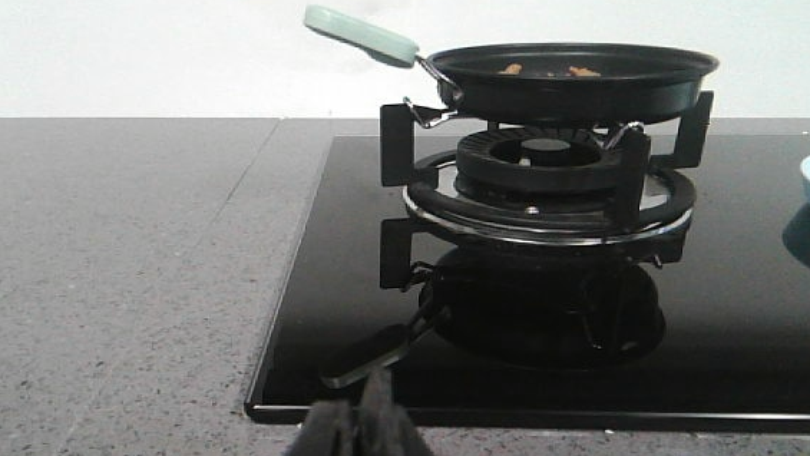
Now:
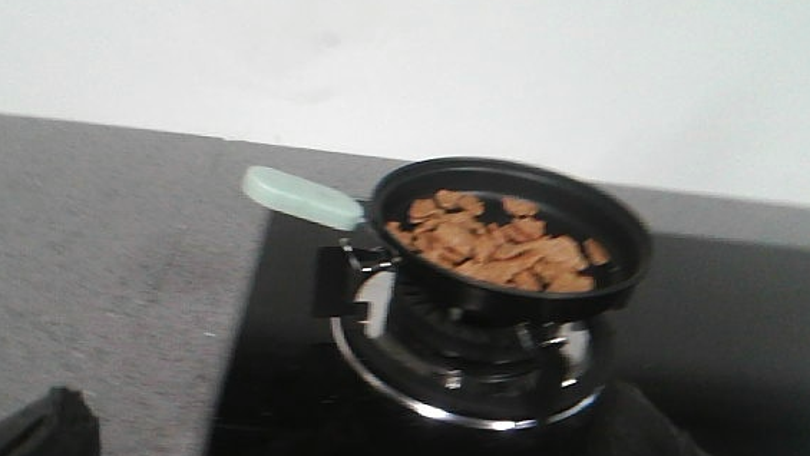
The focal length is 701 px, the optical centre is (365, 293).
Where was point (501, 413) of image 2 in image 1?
[587, 226]
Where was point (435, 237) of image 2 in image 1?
hidden
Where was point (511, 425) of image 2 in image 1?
[600, 241]
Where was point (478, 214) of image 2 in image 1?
hidden
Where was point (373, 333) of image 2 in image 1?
[444, 192]
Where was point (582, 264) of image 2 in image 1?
hidden
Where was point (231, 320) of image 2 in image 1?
[304, 209]
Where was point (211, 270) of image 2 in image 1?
[280, 184]
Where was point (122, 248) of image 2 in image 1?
[195, 178]
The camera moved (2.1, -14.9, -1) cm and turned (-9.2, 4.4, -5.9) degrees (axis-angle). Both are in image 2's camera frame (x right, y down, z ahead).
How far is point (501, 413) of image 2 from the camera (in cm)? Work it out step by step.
In image 1: (587, 226)
Lens distortion: small
Without the rotation = (587, 226) rotated by (9.2, -4.4, 5.9) degrees = (545, 133)
Parallax in y = 133 − 413 = -280 px
Pixels from centre = 133 − 293 = -160 px
Depth = (focal length × move down − pixels from centre × move ahead) ÷ parallax = (701 × (-14.9) − (-160) × (-1)) ÷ (-280) = (-10444.9 − 160) ÷ (-280) = -10604.9 ÷ (-280) = 37.9 cm
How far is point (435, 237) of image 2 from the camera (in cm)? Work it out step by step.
In image 1: hidden, so can't triangulate
Depth ≈ 41.5 cm
